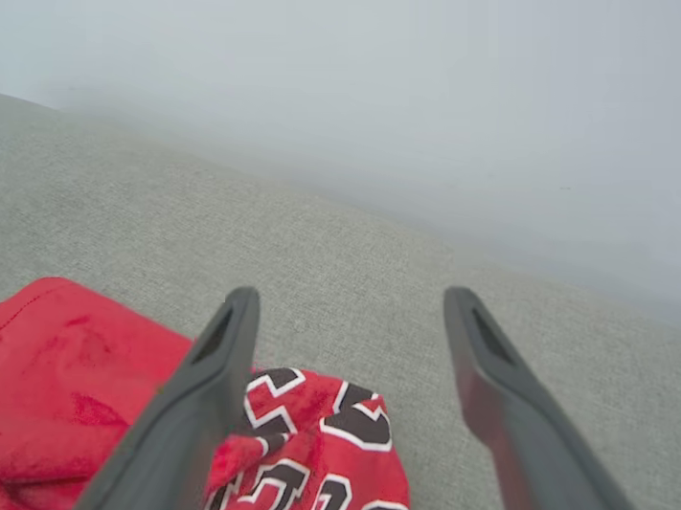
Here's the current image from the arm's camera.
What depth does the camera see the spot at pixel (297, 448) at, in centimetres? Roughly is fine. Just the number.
20

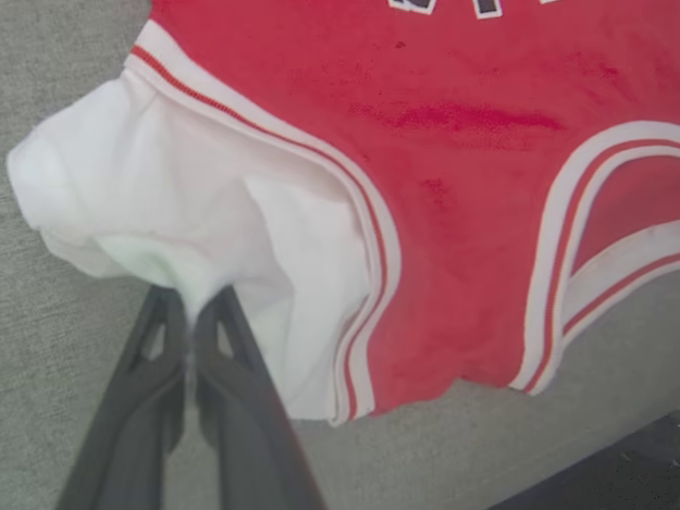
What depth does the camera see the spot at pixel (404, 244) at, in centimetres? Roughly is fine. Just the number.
20

